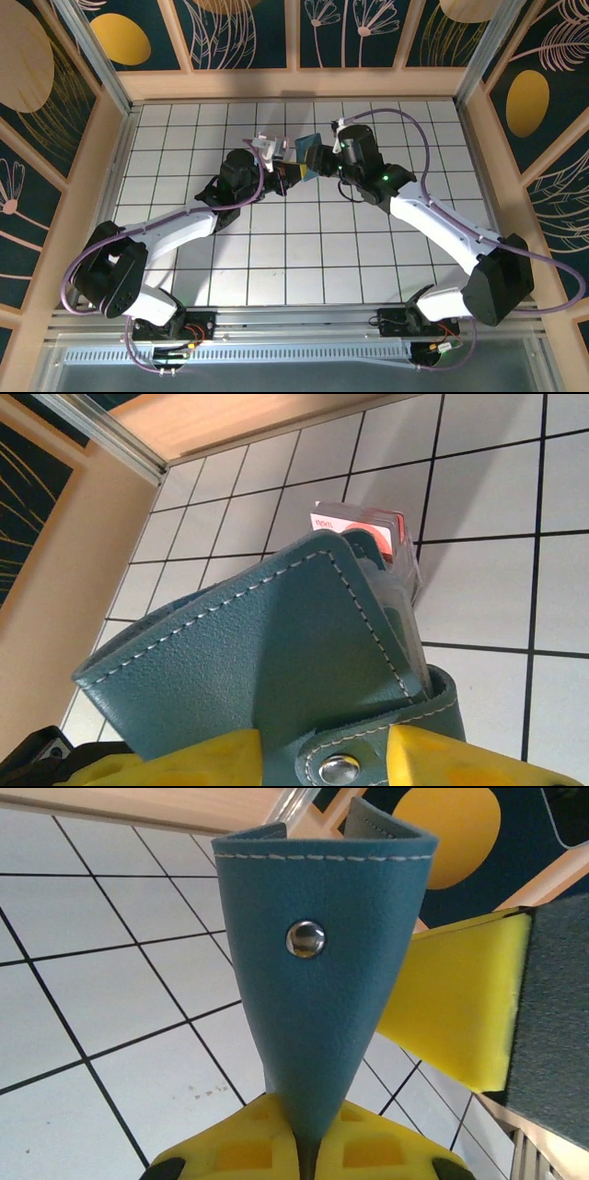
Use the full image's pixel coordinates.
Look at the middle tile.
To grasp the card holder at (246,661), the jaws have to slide left.
